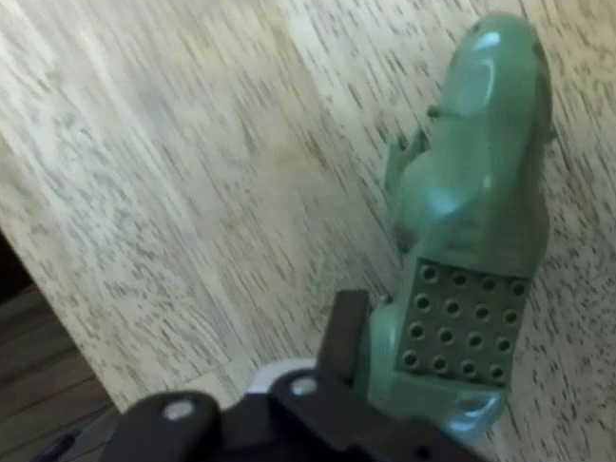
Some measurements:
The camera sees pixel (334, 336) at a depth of 13.4 cm.
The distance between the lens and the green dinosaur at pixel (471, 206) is 16.7 cm.
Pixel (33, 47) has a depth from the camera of 21.6 cm.
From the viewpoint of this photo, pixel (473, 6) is 20.8 cm away.
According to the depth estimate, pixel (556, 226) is 22.3 cm from the camera.
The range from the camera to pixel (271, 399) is 11.5 cm.
